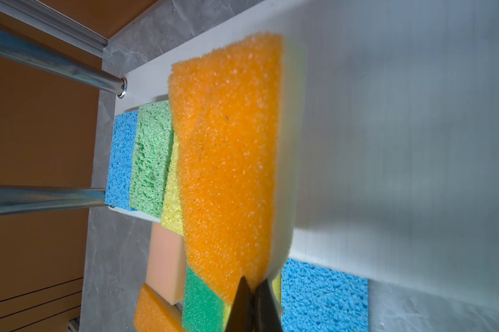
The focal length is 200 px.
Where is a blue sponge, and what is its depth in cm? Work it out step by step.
Pixel: (117, 197)
Edges: (119, 207), (122, 114)
Size in pixels = √((122 − 119)² + (207 − 114)²) = 93 px
Actual size ≈ 11.9 cm
Depth = focal length × actual size / size in pixels = 200 × 11.9 / 93 = 25.6 cm
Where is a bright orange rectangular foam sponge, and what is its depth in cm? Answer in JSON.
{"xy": [237, 89], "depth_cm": 9.3}
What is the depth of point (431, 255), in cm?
10.3
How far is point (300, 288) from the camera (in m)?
0.19
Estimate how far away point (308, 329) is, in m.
0.18
